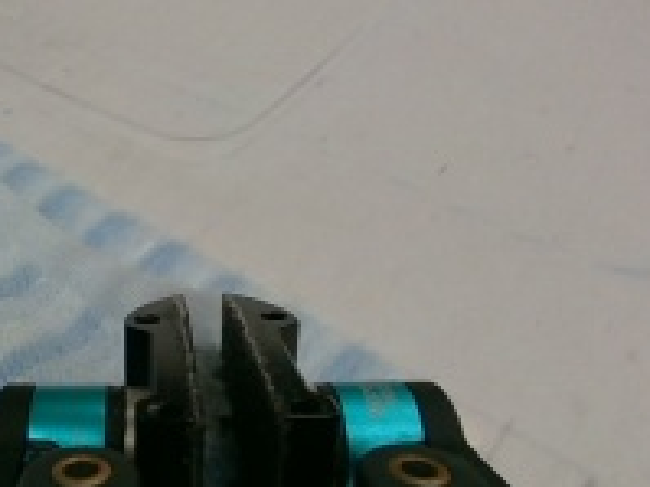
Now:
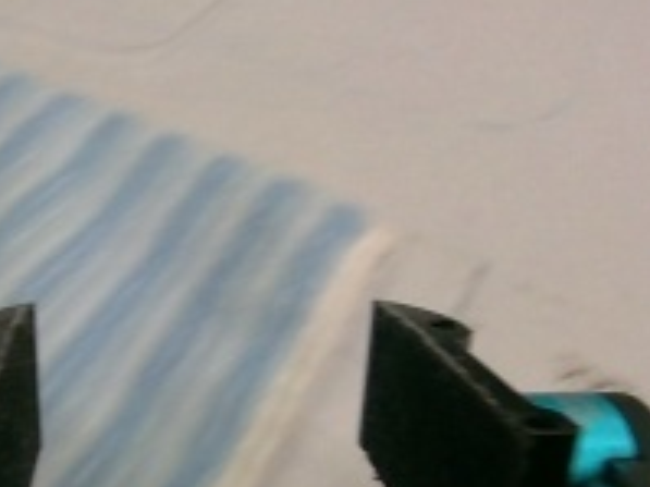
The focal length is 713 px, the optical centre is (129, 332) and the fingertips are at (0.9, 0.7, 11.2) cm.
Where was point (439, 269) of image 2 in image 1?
[538, 477]
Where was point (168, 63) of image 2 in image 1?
[240, 162]
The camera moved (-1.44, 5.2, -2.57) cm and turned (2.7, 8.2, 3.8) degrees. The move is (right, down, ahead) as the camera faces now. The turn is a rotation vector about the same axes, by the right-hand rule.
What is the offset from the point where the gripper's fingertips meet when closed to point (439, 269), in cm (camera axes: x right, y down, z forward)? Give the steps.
Same point in image 1: (538, 477)
Lens distortion: small
With the camera's turn undone = (538, 477) rotated by (-2.7, -8.2, -3.8) degrees = (424, 479)
Disparity in y = 479 - 269 = 210 px
Pixels from centre = 479 - 332 = 147 px
Depth = (focal length * move down - pixels from centre * move ahead) / disparity = (713 * 5.2 - 147 * (-2.57)) / 210 = (3707.6 - (-377.79)) / 210 = 4085.39 / 210 = 19.5 cm
Right of the camera = (x - centre x) * depth / focal length = (439 - 129) * 19.5 / 713 = 8.5 cm
Down from the camera = (y - centre y) * depth / focal length = (269 - 332) * 19.5 / 713 = -1.7 cm
From the fingertips = (right, down, depth) - fingertips = (8.5, -1.7, 19.5) - (0.9, 0.7, 11.2) = (7.6, -2.4, 8.3) cm
If I closed now, would that point be between the fingertips? no
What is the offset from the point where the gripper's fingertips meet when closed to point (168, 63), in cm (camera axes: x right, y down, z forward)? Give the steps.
Same point in image 1: (240, 162)
Lens distortion: small
With the camera's turn undone = (240, 162) rotated by (-2.7, -8.2, -3.8) degrees = (126, 195)
Disparity in y = 195 - 63 = 132 px
Pixels from centre = 195 - 332 = -137 px
Depth = (focal length * move down - pixels from centre * move ahead) / disparity = (713 * 5.2 - (-137) * (-2.57)) / 132 = (3707.6 - 352.09) / 132 = 3355.51 / 132 = 25.4 cm
Right of the camera = (x - centre x) * depth / focal length = (168 - 129) * 25.4 / 713 = 1.4 cm
Down from the camera = (y - centre y) * depth / focal length = (63 - 332) * 25.4 / 713 = -9.6 cm
From the fingertips = (right, down, depth) - fingertips = (1.4, -9.6, 25.4) - (0.9, 0.7, 11.2) = (0.5, -10.3, 14.2) cm
If I closed now, would that point be between the fingertips? no
